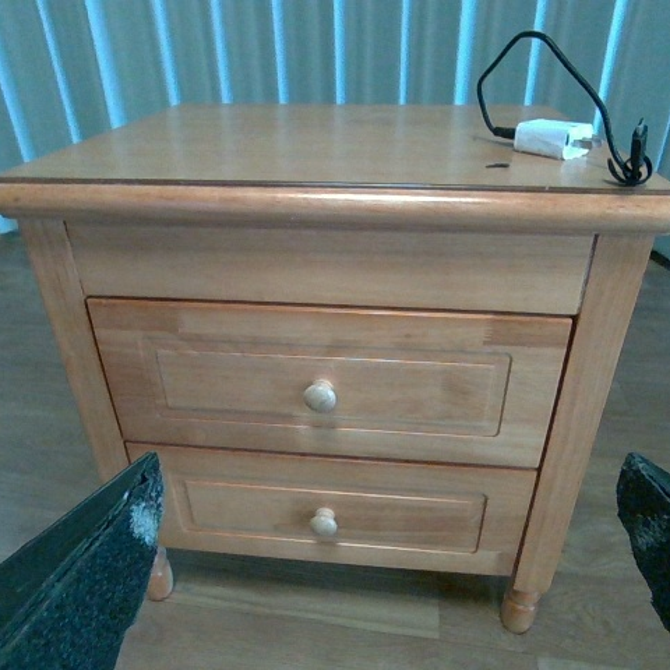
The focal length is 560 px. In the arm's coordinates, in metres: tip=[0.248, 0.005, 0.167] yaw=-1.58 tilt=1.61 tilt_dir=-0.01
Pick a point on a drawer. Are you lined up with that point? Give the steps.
Drawer: at (422, 384)
Where the gripper would land if it went straight down: below the image
Gap right in the image: about 0.054 m
Gap up in the image: about 0.297 m
Image right, in the arm's axes = (cos(yaw), sin(yaw)) = (cos(-1.58), sin(-1.58)) = (-0.009, -1.000)
Image up, in the arm's axes = (-sin(yaw), cos(yaw)) = (1.000, -0.009)
Move = gap right * image right + gap up * image up = 0.054 * (-0.009, -1.000) + 0.297 * (1.000, -0.009) = (0.297, -0.057) m
Target = tip + move = (0.248, 0.005) + (0.297, -0.057) = (0.545, -0.052) m
Length of the move = sqrt(0.297^2 + (-0.057)^2) = 0.302 m
Lined up (within 0.02 m)? 0.302 >= 0.02, so no
